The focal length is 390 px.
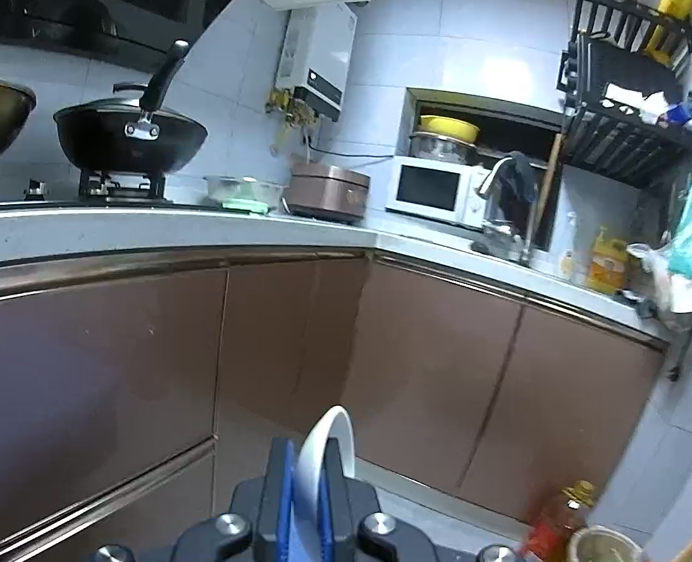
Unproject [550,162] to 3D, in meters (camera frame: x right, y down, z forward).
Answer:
(0.780, -0.479, 1.290)

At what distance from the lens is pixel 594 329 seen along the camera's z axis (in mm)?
871

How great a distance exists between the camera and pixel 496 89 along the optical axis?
4.715ft

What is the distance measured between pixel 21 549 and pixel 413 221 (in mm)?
1617

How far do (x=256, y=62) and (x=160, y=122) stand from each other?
88.8cm

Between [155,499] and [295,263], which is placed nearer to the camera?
[155,499]

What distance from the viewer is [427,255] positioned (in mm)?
1054

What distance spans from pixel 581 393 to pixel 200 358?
950mm

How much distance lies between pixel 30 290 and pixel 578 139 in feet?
4.724

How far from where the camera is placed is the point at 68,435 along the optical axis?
346 mm

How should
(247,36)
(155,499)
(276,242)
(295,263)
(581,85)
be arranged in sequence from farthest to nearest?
(247,36) → (581,85) → (295,263) → (276,242) → (155,499)

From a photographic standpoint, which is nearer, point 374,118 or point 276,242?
point 276,242

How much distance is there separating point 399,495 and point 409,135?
4.855 feet

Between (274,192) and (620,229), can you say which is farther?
(620,229)

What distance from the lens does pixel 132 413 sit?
44.4 centimetres

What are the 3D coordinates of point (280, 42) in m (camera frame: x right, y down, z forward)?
(-0.230, -0.979, 1.338)

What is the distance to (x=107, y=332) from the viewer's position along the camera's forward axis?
390 millimetres

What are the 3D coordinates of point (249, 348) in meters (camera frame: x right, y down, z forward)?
(-0.174, 0.121, 0.679)

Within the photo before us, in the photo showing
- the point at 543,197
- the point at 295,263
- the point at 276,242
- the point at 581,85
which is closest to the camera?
the point at 276,242

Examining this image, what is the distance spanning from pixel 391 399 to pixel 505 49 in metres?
1.536

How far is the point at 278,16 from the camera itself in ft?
4.195

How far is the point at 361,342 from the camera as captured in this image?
3.795ft

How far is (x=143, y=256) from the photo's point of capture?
0.422m
